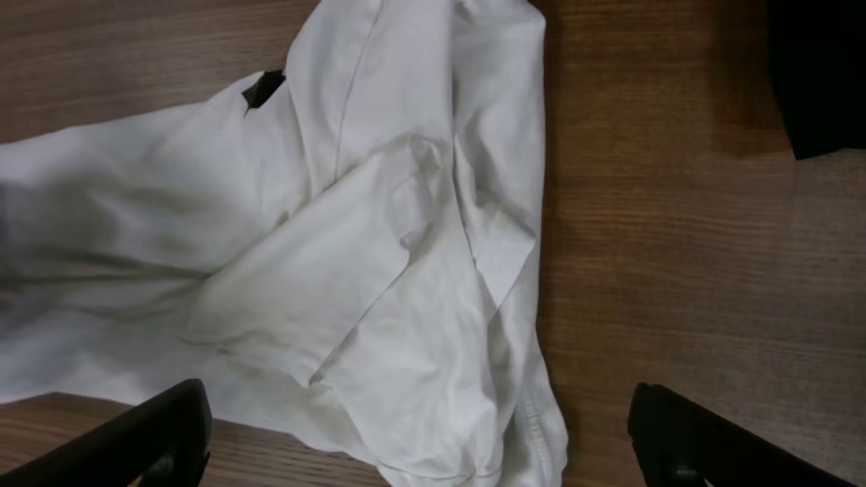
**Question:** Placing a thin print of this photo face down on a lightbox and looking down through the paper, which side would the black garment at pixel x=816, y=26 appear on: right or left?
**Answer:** left

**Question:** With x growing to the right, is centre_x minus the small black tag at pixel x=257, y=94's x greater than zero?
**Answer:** yes

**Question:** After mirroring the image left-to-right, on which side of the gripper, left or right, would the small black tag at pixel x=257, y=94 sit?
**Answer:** right

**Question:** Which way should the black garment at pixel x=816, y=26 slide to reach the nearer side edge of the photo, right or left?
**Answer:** right

